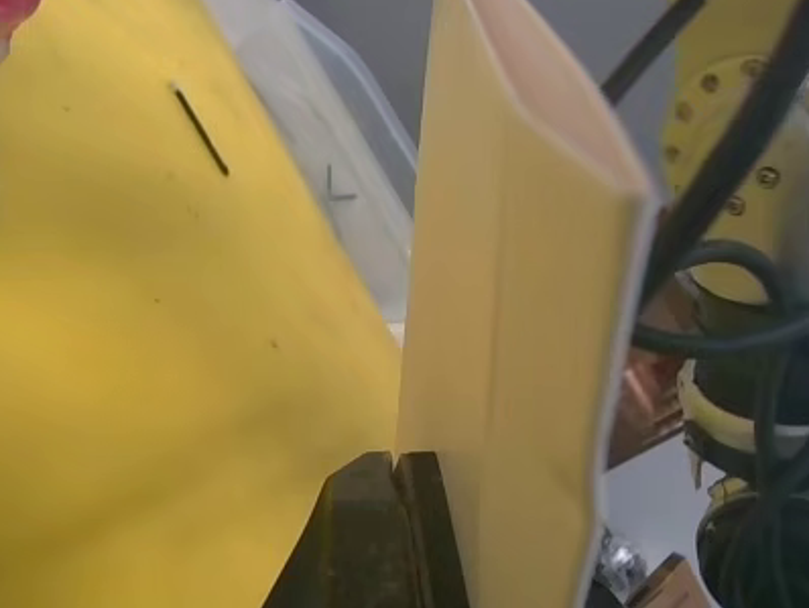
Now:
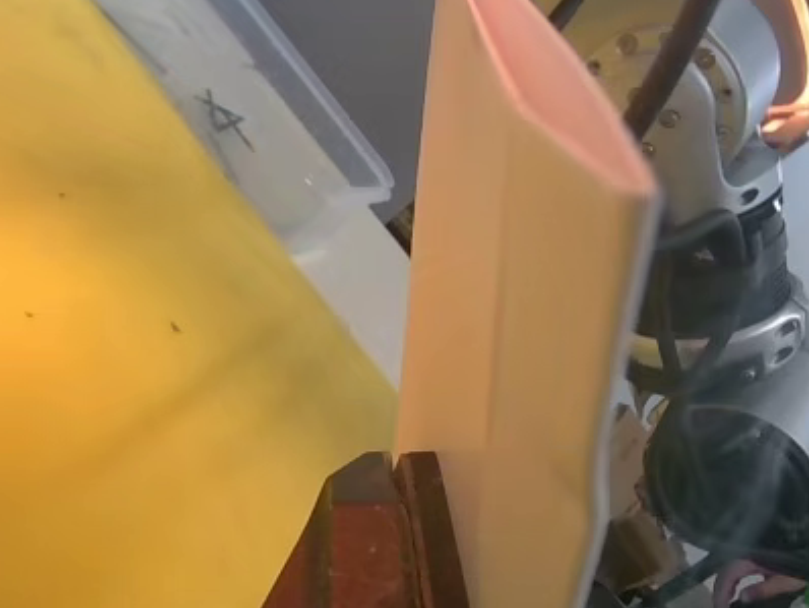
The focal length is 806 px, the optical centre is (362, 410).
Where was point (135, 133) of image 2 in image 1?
[262, 183]
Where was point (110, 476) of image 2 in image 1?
[204, 449]
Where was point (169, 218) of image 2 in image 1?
[282, 258]
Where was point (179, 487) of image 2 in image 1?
[260, 477]
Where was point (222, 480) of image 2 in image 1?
[297, 484]
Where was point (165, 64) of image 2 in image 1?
[295, 135]
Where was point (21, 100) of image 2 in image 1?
[175, 133]
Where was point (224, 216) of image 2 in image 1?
[328, 269]
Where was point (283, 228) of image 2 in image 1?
[378, 293]
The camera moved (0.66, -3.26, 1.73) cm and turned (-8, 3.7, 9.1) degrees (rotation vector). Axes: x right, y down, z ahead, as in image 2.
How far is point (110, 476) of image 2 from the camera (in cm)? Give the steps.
Match in image 1: (204, 449)
Lens distortion: small
Without the rotation = (204, 449) rotated by (8, -3.7, -9.1) degrees = (149, 366)
Parallax in y = 366 − 476 = -110 px
Pixels from centre = 366 − 410 = -44 px
Depth = (focal length × move down − pixels from centre × move ahead) / parallax = (806 × (-3.26) − (-44) × 1.73) / (-110) = (-2627.56 − (-76.12)) / (-110) = -2551.44 / (-110) = 23.2 cm
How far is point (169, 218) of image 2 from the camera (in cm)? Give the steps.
Match in image 1: (282, 258)
Lens distortion: small
Without the rotation = (282, 258) rotated by (8, -3.7, -9.1) degrees = (192, 156)
Parallax in y = 156 − 218 = -62 px
Pixels from centre = 156 − 410 = -254 px
Depth = (focal length × move down − pixels from centre × move ahead) / parallax = (806 × (-3.26) − (-254) × 1.73) / (-62) = (-2627.56 − (-439.42)) / (-62) = -2188.14 / (-62) = 35.3 cm
